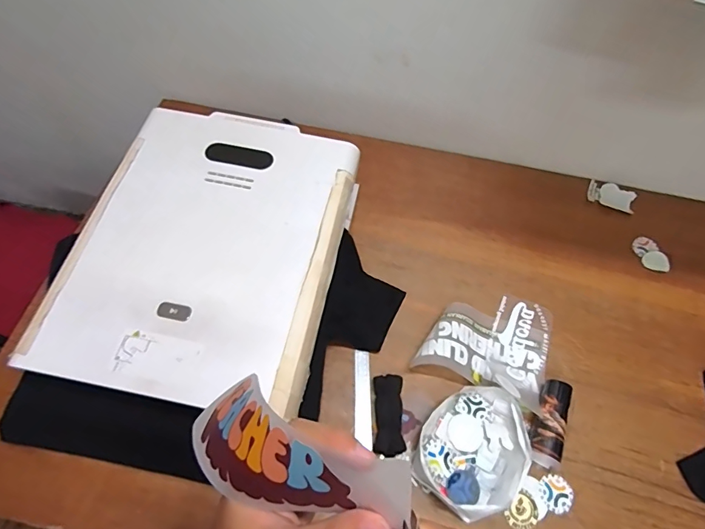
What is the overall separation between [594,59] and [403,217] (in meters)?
0.53

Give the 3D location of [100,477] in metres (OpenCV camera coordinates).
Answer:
(-0.393, 0.333, 0.668)

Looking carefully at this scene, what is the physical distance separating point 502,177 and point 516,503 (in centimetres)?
69.5

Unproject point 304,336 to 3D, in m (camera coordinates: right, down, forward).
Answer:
(-0.070, 0.104, 0.620)

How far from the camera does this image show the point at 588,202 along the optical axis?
987 mm

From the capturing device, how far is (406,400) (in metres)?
0.75

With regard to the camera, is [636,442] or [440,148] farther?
[440,148]

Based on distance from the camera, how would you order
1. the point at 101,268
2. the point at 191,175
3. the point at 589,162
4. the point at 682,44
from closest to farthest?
the point at 101,268 → the point at 191,175 → the point at 682,44 → the point at 589,162

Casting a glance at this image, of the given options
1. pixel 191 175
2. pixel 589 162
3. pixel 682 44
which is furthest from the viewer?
pixel 589 162

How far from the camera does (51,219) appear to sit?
4.004 feet

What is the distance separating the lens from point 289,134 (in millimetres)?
800

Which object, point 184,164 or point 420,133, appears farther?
point 420,133

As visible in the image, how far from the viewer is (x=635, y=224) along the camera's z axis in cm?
97.1

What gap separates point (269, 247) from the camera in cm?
67.9

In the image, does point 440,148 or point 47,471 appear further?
point 440,148

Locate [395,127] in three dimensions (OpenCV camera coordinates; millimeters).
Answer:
(104, -333, 1042)

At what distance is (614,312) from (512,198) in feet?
1.05

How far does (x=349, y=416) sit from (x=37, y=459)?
49.6cm

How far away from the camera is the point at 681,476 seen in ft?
2.35

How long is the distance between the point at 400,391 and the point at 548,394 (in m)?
0.26

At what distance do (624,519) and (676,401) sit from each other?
0.786 ft

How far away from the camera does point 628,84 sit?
941 mm

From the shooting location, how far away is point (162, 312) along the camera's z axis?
622 mm
